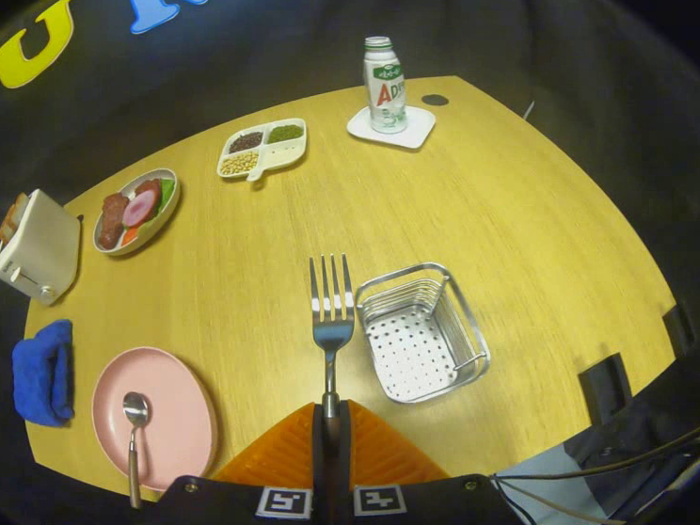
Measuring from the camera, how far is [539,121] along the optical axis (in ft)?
2.238

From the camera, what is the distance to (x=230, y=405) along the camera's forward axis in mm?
268

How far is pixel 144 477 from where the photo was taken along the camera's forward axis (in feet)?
0.694

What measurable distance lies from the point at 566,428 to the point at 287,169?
554 millimetres

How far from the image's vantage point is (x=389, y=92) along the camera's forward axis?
41.9cm

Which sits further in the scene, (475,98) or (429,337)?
(475,98)

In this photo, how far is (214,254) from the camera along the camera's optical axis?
0.394 metres

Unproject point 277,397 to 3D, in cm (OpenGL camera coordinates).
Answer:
(-7.1, -15.1, -27.0)

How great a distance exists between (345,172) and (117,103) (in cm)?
58.8

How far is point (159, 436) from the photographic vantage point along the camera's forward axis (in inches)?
9.75

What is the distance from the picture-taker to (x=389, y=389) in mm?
260

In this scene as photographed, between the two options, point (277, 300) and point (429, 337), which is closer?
point (429, 337)

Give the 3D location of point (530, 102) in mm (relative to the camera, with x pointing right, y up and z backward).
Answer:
(541, 561, -682)

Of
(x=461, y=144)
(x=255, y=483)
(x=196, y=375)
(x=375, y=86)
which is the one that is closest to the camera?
(x=255, y=483)

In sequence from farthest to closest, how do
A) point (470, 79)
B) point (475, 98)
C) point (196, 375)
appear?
point (470, 79) > point (475, 98) > point (196, 375)

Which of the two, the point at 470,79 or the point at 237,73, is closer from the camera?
the point at 237,73

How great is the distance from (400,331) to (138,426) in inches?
13.17

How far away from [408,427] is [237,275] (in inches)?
10.99

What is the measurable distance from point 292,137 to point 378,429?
543mm

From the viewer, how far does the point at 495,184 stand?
1.325 feet

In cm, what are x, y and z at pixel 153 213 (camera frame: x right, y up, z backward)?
(-33.2, 10.4, -44.6)

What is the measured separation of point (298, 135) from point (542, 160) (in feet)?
1.428

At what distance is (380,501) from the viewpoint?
0.181ft
